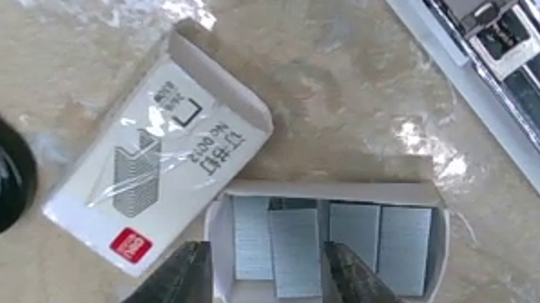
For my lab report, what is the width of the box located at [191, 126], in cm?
3.2 centimeters
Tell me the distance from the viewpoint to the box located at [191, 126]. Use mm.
164 millimeters
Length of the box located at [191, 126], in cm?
5.5 centimeters
